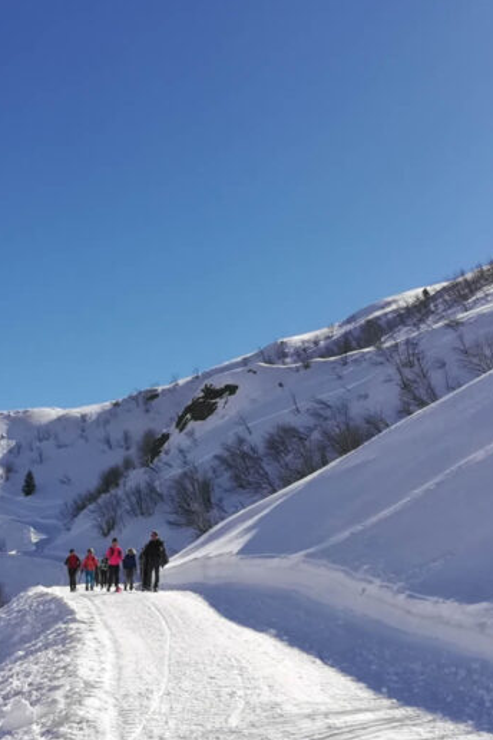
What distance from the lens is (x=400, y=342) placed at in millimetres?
54397

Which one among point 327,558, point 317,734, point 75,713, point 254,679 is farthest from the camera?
point 327,558

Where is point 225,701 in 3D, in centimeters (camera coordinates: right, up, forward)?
(-22, -351, 662)

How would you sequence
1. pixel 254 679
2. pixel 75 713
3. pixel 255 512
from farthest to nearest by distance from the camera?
pixel 255 512 → pixel 254 679 → pixel 75 713

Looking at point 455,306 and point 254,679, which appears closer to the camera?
point 254,679

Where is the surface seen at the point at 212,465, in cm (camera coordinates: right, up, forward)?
(-266, -755, 5079)

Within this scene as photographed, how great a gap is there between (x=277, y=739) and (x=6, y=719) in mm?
3354

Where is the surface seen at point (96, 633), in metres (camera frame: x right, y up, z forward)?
(-2.63, -4.63, 11.00)

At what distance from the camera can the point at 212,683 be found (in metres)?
7.47

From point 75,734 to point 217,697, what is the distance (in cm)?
165

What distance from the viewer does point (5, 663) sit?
38.2 ft

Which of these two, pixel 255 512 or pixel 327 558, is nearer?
pixel 327 558

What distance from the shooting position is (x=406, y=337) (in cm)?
5657

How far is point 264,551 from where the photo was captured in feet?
59.5

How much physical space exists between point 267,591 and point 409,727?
10.6 metres

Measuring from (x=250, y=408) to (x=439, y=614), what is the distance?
49225mm

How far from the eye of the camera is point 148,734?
5.69 metres

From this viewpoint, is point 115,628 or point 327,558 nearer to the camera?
point 115,628

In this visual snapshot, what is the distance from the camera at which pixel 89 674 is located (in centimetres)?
803

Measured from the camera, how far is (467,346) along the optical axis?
43.4 meters

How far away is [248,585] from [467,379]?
89.2 feet

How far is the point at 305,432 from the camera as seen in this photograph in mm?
47131

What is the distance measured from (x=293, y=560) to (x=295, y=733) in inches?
418
